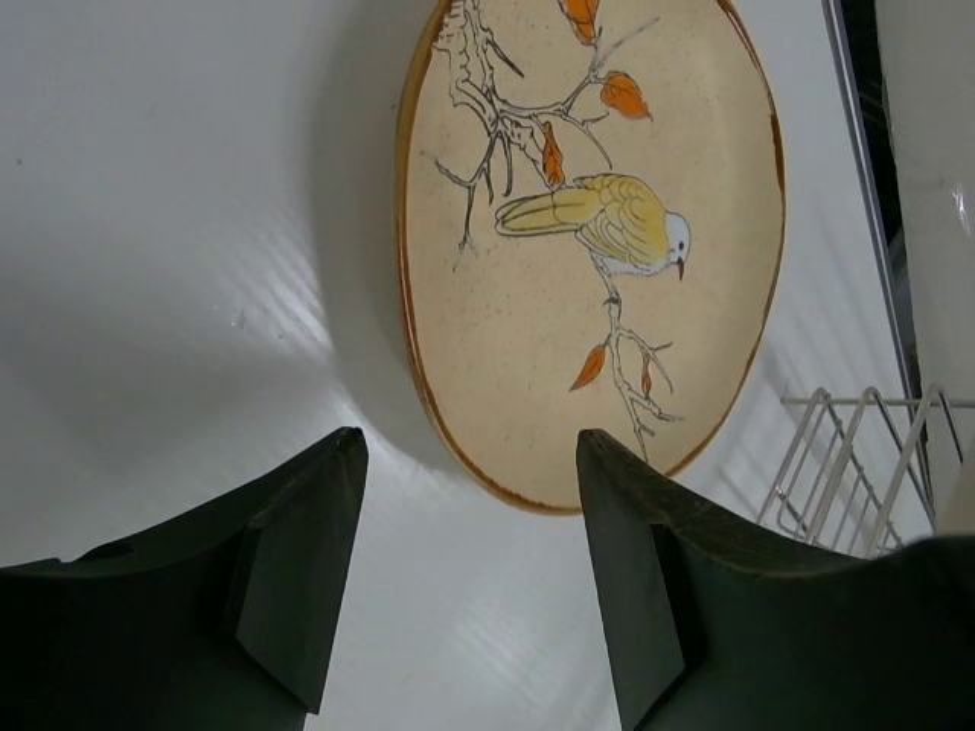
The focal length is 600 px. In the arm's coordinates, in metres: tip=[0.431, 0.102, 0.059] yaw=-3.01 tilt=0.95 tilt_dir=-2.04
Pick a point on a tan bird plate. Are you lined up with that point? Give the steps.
Tan bird plate: pixel (590, 168)
Spot straight below the gripper: (386, 410)
Gap right in the image ≈ 0.076 m
Gap up in the image ≈ 0.078 m
Image right, in the arm's axes = (cos(yaw), sin(yaw)) = (cos(-3.01), sin(-3.01)) = (-0.991, -0.131)
Image up, in the arm's axes = (-sin(yaw), cos(yaw)) = (0.131, -0.991)
Move = gap right × image right + gap up × image up = 0.076 × (-0.991, -0.131) + 0.078 × (0.131, -0.991) = (-0.065, -0.087) m
Target = tip + move = (0.431, 0.102) + (-0.065, -0.087) = (0.366, 0.015) m
Length of the move = √((-0.065)² + (-0.087)²) = 0.109 m
Lined up (within 0.02 m)? 0.109 ≥ 0.02, so no
